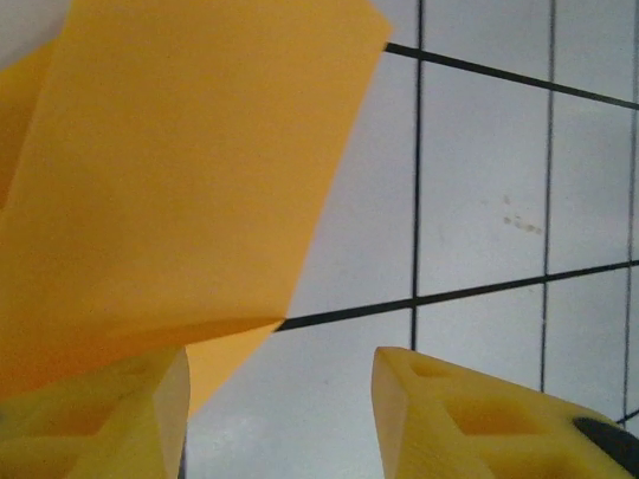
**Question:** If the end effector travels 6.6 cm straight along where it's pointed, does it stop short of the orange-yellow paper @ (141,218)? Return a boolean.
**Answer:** False

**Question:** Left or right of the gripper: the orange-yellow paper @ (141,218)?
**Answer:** Left.

